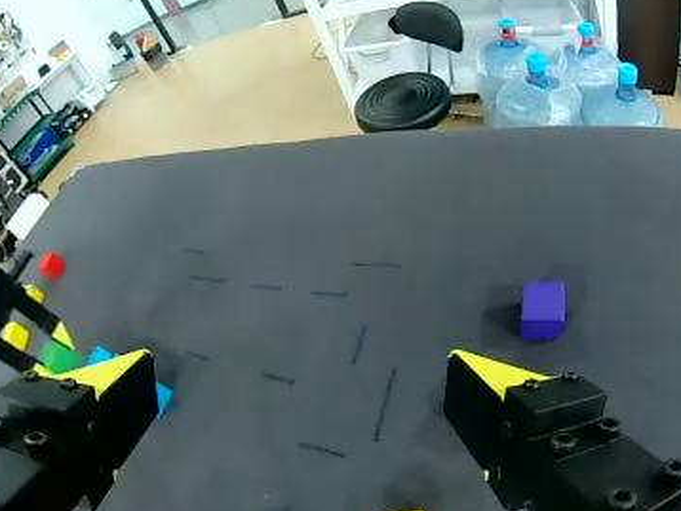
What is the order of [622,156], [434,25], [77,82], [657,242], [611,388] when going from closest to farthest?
[611,388] < [657,242] < [622,156] < [434,25] < [77,82]

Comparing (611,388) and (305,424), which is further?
(305,424)

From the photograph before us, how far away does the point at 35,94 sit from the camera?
304.2cm

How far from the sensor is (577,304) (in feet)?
0.858

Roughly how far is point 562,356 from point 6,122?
14.833ft

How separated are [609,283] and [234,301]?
1.084ft

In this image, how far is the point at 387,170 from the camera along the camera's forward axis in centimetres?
41.6

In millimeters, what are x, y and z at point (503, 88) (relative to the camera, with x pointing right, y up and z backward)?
(470, 462, -1005)

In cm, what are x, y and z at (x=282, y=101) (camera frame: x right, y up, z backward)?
(-32.7, 87.7, -216.2)

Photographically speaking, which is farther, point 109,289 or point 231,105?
point 231,105

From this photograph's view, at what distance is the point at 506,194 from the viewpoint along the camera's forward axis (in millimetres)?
343

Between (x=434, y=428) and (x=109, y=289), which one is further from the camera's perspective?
(x=109, y=289)

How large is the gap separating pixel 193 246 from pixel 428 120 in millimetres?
848

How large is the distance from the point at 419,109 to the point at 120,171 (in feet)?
2.729

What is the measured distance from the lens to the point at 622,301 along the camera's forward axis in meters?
0.247

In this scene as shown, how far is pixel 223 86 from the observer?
263.0 centimetres

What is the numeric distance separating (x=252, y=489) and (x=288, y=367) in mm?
104

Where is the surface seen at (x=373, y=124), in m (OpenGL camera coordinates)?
(0.100, 0.382, -1.134)

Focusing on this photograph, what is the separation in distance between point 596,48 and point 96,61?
475.2 centimetres

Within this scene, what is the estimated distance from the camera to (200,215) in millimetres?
481

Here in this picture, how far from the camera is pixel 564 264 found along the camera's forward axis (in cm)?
28.3

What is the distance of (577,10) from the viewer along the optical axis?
1109mm

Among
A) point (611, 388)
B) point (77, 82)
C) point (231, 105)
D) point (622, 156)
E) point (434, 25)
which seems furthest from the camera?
point (77, 82)
